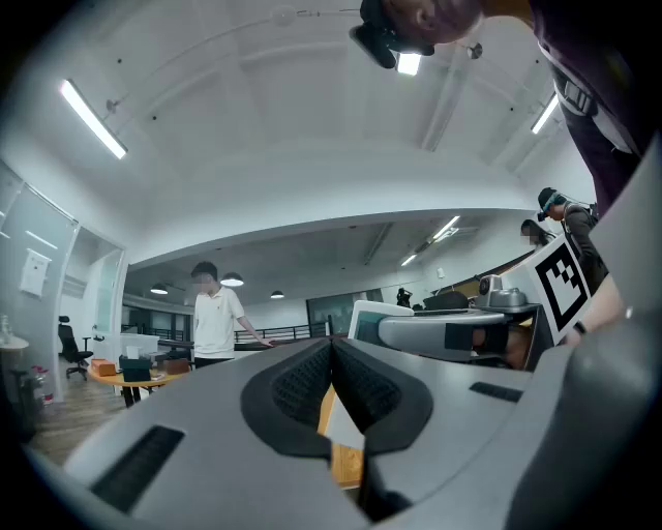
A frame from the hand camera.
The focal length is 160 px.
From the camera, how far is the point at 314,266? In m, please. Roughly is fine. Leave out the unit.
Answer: 5.83
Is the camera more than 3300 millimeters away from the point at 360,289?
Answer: yes
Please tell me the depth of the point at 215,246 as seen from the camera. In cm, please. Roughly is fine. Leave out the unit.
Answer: 186
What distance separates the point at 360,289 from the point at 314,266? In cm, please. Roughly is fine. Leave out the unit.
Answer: 198
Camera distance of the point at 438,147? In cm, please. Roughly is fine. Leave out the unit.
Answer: 226
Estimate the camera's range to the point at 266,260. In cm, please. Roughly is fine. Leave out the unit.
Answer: 476
